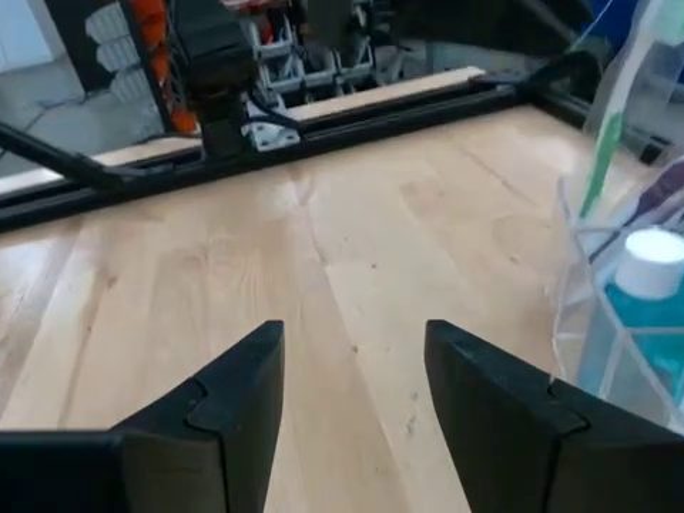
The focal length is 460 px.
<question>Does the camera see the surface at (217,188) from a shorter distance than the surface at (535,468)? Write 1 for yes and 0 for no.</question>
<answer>0</answer>
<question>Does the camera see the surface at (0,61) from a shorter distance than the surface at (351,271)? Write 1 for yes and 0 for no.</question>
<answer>0</answer>
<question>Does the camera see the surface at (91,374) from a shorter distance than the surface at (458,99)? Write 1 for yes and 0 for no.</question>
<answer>1</answer>
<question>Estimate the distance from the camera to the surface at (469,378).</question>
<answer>3.3 in</answer>
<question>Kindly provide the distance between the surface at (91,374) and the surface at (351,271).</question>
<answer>7.9 in</answer>
